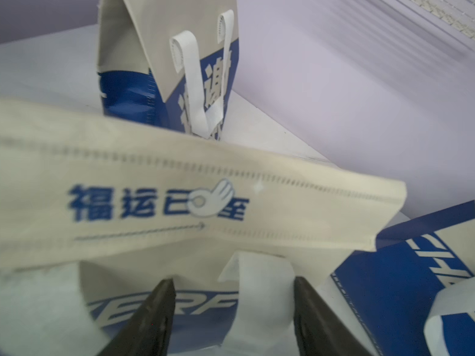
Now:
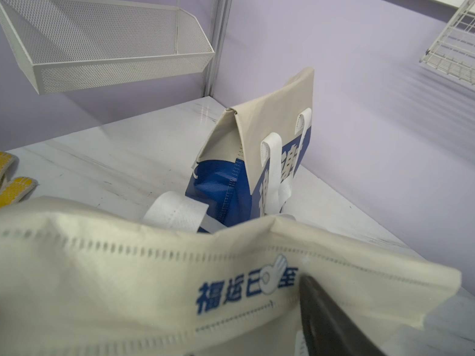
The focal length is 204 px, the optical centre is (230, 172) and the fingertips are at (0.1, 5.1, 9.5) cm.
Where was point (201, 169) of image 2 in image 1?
[108, 84]
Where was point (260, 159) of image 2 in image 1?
[173, 63]
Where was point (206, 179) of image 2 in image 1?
[118, 98]
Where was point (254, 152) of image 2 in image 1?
[161, 51]
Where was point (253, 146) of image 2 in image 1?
[157, 41]
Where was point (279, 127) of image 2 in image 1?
[195, 26]
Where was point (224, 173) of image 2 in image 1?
[139, 89]
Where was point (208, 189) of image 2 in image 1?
[124, 111]
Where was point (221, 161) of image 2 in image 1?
[130, 73]
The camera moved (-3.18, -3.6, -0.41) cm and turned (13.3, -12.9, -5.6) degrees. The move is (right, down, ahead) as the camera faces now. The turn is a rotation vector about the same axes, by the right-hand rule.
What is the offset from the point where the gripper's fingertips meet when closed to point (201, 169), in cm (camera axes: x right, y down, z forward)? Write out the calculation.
Same point in image 1: (108, 84)
Lens distortion: small, but non-square pixels can throw off triangulation
Estimated depth ≈ 24.6 cm
Right of the camera = (x - centre x) × depth / focal length = (201 - 230) × 24.6 / 204 = -3.5 cm
Down from the camera = (y - centre y) × depth / focal length = (169 - 172) × 24.6 / 204 = -0.4 cm
Offset = (right, down, depth) - fingertips = (-3.5, -0.4, 24.6) - (0.1, 5.1, 9.5) = (-3.6, -5.5, 15.1) cm
Is that point where the fingertips would close? no
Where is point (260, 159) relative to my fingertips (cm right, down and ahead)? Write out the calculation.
Same point in image 1: (173, 63)
Lens distortion: small, but non-square pixels can throw off triangulation
Estimated depth ≈ 21.2 cm
Right of the camera = (x - centre x) × depth / focal length = (260 - 230) × 21.2 / 204 = 3.1 cm
Down from the camera = (y - centre y) × depth / focal length = (159 - 172) × 21.2 / 204 = -1.4 cm
Offset = (right, down, depth) - fingertips = (3.1, -1.4, 21.2) - (0.1, 5.1, 9.5) = (3.0, -6.5, 11.7) cm
Is that point where the fingertips would close? no
